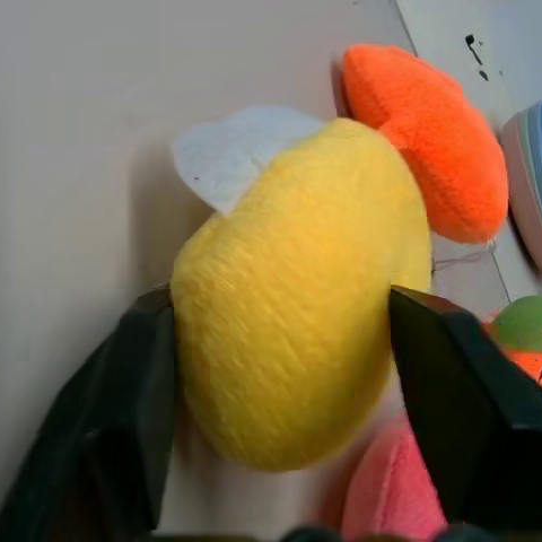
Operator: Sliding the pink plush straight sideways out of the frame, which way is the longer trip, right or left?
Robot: left
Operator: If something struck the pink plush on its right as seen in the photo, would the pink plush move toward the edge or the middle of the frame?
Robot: the middle
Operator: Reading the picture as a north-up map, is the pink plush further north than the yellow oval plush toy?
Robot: no
